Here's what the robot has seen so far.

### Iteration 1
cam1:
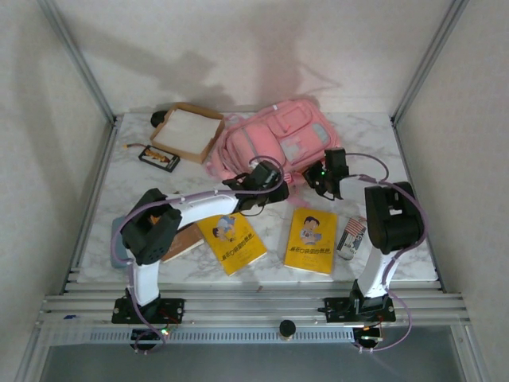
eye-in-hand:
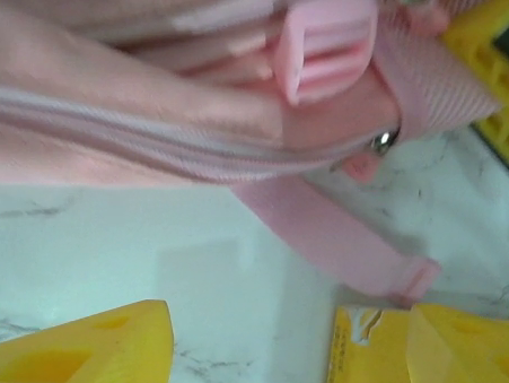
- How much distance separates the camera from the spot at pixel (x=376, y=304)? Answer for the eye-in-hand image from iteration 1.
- 19.8cm

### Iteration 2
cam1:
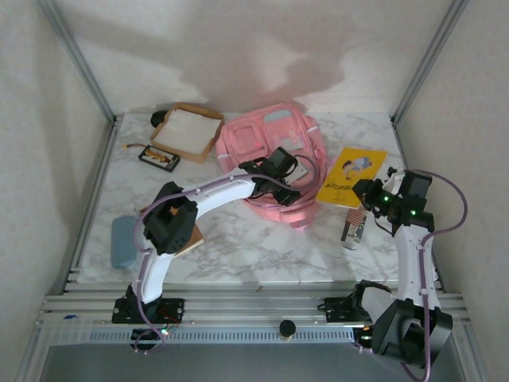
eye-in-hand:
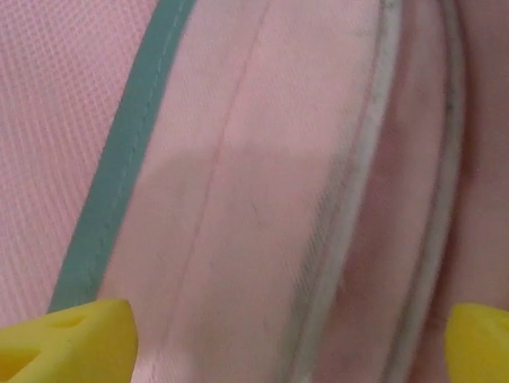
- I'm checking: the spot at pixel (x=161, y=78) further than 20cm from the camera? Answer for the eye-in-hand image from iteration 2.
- no
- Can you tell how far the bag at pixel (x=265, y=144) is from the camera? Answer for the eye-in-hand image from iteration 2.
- 10.1cm

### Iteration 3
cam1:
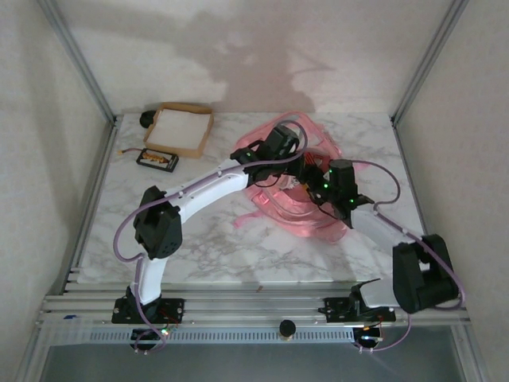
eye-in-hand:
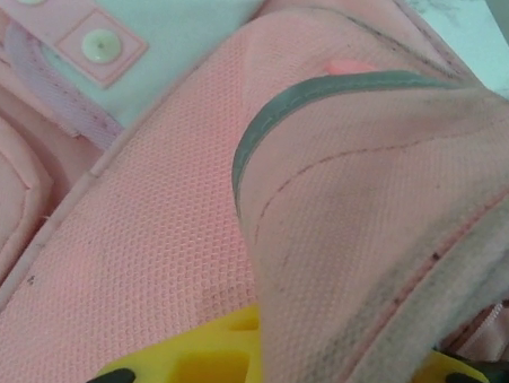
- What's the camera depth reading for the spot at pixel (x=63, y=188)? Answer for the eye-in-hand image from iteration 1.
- 14.8cm
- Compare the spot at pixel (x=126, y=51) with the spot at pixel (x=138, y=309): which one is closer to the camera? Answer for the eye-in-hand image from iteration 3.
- the spot at pixel (x=138, y=309)
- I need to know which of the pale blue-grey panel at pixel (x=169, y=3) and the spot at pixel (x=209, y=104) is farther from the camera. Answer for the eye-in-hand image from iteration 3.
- the pale blue-grey panel at pixel (x=169, y=3)
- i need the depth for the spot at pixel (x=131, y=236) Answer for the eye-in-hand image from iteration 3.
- 13.3cm
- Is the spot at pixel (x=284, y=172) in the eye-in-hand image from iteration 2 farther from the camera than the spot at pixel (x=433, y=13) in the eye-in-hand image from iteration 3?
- no
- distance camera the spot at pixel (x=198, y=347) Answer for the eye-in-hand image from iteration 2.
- 10.0cm
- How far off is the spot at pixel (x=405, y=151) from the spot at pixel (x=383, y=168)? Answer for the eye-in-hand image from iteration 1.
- 1.7cm
